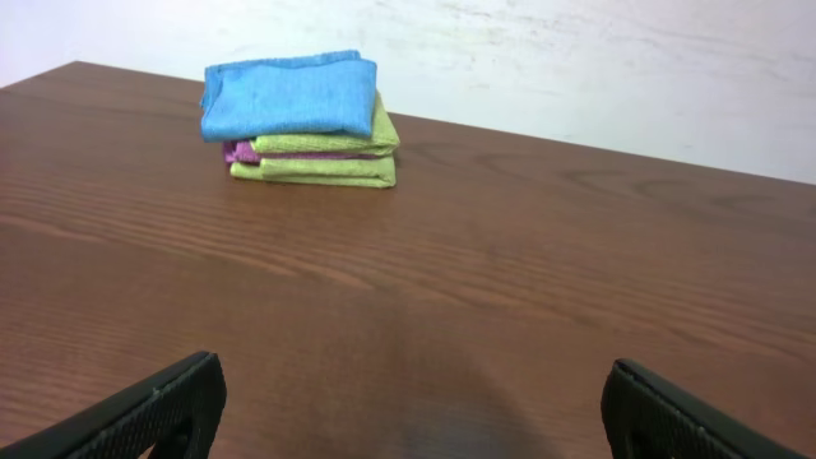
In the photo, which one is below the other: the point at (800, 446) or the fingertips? the point at (800, 446)
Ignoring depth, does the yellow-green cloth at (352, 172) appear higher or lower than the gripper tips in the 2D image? higher
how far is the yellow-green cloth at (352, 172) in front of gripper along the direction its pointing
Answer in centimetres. 34.1 centimetres
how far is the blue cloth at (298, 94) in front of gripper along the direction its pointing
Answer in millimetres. 354 millimetres
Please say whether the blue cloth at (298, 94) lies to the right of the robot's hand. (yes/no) no
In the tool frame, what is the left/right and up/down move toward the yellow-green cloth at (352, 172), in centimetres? left 6.1 centimetres and down 6.3 centimetres
